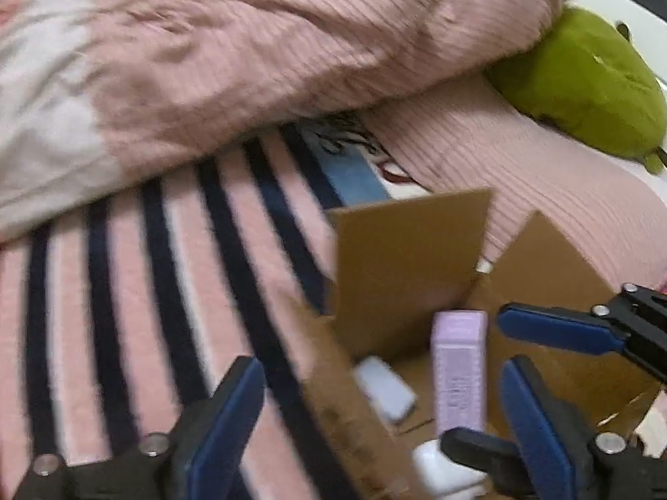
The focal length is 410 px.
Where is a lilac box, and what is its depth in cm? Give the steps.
Pixel: (457, 370)
Endpoints: (432, 373), (486, 373)
Span in the image = 486 − 432 = 54 px
Actual span ≈ 4.1 cm
Depth = focal length × actual span ÷ span in the image = 410 × 4.1 ÷ 54 = 31.1 cm
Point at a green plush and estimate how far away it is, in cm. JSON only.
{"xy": [593, 82], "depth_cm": 53.4}
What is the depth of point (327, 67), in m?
0.416
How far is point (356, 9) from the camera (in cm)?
40.2
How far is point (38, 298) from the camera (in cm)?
27.8
